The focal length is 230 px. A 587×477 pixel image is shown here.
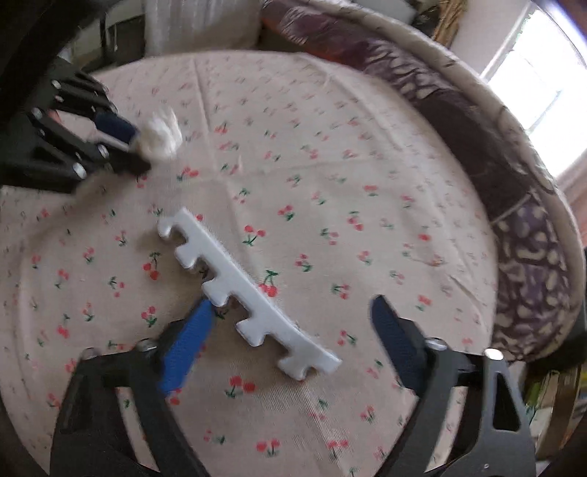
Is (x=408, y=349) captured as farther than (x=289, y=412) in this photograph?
No

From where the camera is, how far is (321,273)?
0.153 meters

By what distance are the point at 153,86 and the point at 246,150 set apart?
0.636 feet

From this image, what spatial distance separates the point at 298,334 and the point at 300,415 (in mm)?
55

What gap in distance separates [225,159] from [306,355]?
0.530ft

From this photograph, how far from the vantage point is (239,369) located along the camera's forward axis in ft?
0.375

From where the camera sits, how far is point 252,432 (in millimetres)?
97

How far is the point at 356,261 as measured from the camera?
0.164 metres

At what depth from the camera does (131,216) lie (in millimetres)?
135

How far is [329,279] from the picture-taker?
0.153 m

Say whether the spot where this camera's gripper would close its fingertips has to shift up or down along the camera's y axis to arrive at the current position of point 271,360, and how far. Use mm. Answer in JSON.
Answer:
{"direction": "down", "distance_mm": 35}

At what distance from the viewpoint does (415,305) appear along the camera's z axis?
0.525 feet

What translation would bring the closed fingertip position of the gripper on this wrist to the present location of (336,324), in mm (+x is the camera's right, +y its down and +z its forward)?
(27, 19, 11)

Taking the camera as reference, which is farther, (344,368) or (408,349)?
(344,368)

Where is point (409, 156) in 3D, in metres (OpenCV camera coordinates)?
(0.144, -0.105, 0.242)

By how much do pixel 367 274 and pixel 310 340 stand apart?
0.223 feet

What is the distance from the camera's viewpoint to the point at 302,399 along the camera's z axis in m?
0.114

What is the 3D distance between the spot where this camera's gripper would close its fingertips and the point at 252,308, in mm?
26

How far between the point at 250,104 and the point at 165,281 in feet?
0.678

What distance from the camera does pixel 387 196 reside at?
0.201 meters

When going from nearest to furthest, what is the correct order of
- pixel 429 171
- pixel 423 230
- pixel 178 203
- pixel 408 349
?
1. pixel 408 349
2. pixel 178 203
3. pixel 423 230
4. pixel 429 171

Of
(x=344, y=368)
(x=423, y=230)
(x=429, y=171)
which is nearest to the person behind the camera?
(x=344, y=368)

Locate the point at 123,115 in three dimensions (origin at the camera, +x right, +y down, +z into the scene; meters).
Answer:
(-0.197, -0.145, 0.175)

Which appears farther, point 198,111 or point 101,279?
point 198,111

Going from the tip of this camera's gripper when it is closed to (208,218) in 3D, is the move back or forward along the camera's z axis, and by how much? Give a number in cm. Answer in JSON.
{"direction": "forward", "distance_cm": 2.2}

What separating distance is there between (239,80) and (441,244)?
317 mm

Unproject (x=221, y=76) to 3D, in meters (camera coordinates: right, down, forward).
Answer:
(-0.100, -0.226, 0.240)
